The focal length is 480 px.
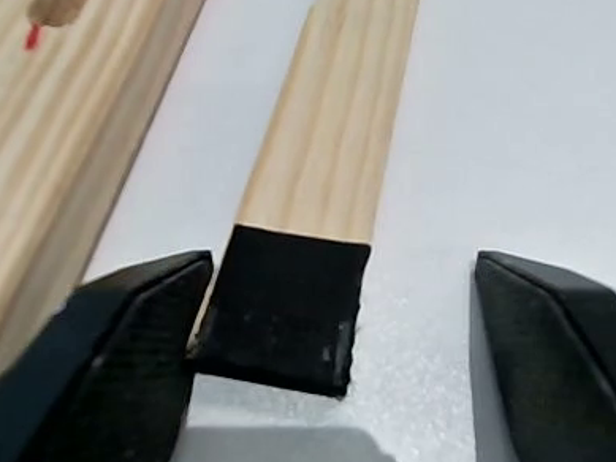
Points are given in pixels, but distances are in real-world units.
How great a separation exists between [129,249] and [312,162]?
1.70 inches

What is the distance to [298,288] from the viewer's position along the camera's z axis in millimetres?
91

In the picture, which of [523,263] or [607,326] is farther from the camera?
[523,263]

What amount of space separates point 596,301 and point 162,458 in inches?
2.83

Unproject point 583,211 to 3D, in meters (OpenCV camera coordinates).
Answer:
(0.058, -0.004, 0.097)

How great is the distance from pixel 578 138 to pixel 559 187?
0.015 metres

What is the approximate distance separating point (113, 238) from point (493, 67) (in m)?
0.098

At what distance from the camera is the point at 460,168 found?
0.342 ft

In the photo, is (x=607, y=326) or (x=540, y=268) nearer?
(x=607, y=326)

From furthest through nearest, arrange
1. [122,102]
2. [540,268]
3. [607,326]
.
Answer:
[122,102], [540,268], [607,326]

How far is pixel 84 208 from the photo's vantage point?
0.100 metres

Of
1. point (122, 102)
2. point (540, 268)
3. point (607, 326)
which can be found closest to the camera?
point (607, 326)

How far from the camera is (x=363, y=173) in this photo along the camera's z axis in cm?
10.3

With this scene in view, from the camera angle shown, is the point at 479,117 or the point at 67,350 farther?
the point at 479,117

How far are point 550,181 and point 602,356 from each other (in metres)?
0.053

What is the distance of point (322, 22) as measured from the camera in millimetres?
126

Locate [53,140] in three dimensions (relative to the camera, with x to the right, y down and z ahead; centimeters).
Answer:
(-4.9, -1.8, 9.7)

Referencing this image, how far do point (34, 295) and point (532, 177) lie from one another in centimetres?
10.1

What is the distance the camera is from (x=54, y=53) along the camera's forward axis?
10.8 centimetres

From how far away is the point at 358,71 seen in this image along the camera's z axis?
118 millimetres

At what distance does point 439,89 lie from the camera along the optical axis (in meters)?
0.115

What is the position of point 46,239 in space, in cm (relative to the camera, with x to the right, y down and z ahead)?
(-4.6, 0.2, 9.0)

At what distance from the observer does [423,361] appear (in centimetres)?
8.9
